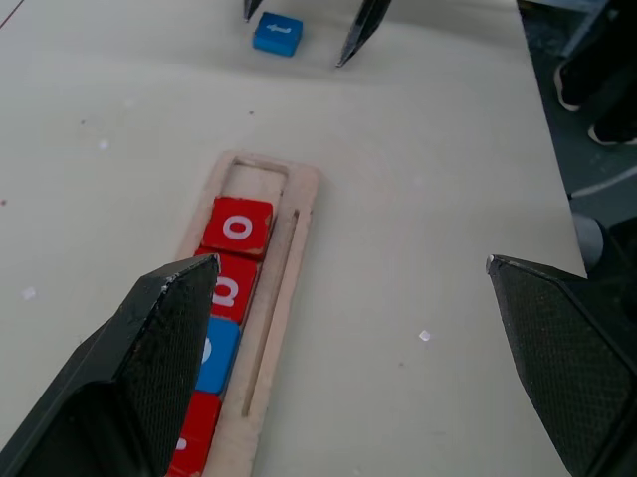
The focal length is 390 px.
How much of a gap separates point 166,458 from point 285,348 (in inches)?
4.38

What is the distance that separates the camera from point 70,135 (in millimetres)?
229

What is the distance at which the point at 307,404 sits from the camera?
0.170m

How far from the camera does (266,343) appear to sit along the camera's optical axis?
0.177m

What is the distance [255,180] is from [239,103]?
6.1 cm

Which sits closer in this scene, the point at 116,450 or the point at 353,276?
the point at 116,450

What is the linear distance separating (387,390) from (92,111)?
23.4 cm

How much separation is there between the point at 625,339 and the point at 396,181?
182mm

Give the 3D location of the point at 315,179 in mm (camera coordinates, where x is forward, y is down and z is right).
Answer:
(225, -35, -2)

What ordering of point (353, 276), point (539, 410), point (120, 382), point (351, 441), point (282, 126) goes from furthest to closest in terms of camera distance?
point (282, 126), point (353, 276), point (351, 441), point (539, 410), point (120, 382)

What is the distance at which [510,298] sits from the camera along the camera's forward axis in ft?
0.303

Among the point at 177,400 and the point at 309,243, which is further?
the point at 309,243

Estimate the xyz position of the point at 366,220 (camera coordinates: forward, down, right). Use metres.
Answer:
(0.221, -0.011, 0.028)

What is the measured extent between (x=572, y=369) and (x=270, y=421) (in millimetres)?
128

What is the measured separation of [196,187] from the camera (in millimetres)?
217

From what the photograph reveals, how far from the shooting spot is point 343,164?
9.38 inches

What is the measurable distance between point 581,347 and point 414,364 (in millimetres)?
121

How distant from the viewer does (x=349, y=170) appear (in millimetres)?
237

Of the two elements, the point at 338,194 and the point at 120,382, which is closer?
the point at 120,382

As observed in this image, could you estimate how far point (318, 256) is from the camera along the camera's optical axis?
20.7 centimetres

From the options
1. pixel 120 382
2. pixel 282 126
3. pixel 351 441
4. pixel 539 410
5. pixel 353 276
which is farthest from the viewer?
pixel 282 126

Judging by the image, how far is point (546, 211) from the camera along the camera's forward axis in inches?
9.51

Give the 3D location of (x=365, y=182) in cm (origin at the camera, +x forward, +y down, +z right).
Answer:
(23.5, -3.4, 2.9)
